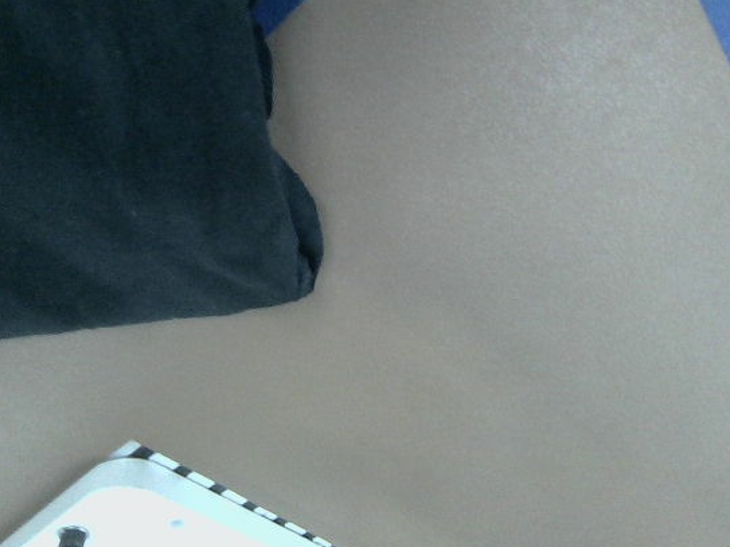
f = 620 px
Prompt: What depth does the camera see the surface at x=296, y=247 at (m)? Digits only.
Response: 0.210

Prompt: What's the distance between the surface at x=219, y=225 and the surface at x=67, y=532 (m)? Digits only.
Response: 0.168

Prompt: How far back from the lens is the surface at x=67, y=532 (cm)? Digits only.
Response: 26.9

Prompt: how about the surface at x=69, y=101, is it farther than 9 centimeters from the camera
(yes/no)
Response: Yes.

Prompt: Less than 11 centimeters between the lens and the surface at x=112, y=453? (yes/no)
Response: No.

